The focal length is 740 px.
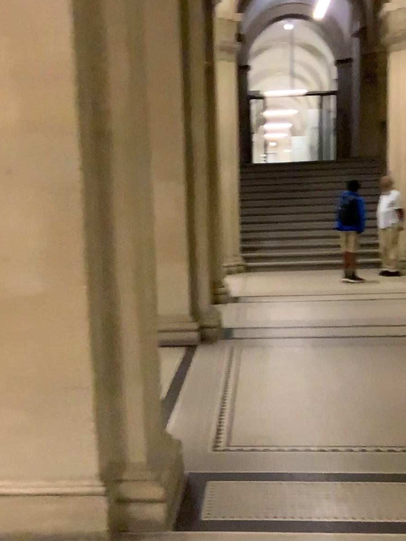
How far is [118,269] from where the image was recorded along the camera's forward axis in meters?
3.30

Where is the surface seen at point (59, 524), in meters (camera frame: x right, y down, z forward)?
(-0.64, 1.13, 3.24)

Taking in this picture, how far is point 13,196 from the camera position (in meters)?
3.12

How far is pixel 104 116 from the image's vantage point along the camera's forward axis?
126 inches

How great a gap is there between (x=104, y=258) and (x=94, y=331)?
33 cm

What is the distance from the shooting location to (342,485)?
12.3 ft

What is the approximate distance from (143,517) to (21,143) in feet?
5.65

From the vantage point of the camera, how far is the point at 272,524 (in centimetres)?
334

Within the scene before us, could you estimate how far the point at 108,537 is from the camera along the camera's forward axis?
324cm

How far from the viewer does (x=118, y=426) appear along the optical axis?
3.39 metres

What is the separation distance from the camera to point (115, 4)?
318 centimetres

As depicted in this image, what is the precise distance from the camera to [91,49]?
316cm

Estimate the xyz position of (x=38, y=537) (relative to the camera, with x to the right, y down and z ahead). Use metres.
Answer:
(-0.73, 1.18, 3.23)

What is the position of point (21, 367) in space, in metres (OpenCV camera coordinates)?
(-0.79, 0.42, 3.20)
